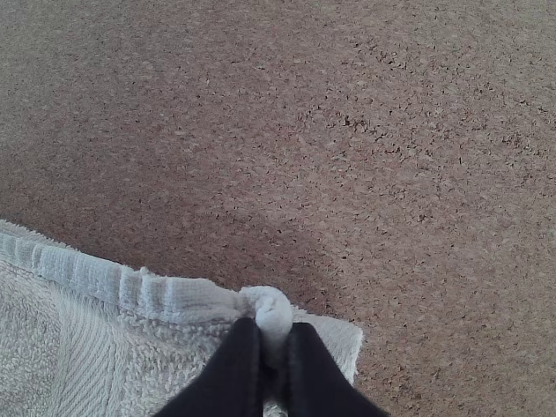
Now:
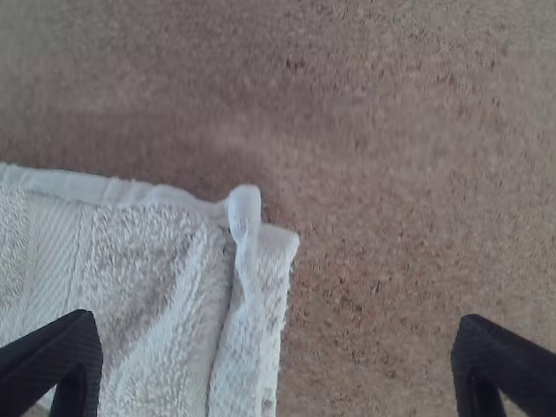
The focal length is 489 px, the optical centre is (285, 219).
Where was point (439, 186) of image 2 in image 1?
[503, 264]
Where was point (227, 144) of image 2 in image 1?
[281, 219]
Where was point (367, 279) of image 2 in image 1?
[428, 366]
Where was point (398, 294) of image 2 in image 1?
[458, 380]
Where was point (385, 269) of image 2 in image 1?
[446, 354]
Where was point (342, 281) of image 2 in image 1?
[402, 369]
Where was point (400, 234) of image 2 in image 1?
[463, 318]
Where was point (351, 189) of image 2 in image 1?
[414, 270]
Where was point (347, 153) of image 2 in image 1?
[411, 232]
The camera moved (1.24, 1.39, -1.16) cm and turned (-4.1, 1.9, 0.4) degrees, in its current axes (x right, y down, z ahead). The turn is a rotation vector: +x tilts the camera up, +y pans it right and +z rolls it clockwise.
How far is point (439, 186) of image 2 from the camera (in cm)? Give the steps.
In image 1: (503, 264)
Lens distortion: too large to triangulate
Depth by eye ≈ 14.5 cm
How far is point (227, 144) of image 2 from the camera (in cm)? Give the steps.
In image 1: (281, 219)
Lens distortion: small
With the camera's turn undone = (281, 219) rotated by (4.1, -1.9, -0.4) degrees = (265, 184)
Parallax in y = 184 - 144 = 40 px
Pixels from centre = 184 - 219 = -35 px
Depth = (focal length × move down - pixels from centre × move ahead) / parallax = (489 × 1.39 - (-35) × (-1.16)) / 40 = (679.71 - 40.6) / 40 = 639.11 / 40 = 16.0 cm
